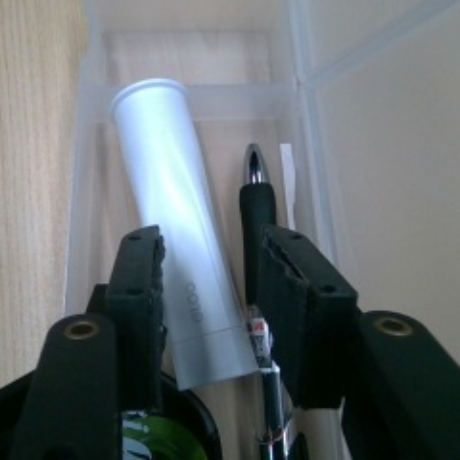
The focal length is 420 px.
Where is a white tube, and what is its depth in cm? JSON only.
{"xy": [211, 349], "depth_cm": 11.7}
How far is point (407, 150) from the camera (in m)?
0.149
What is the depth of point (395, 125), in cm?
15.2
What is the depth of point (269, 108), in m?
0.154
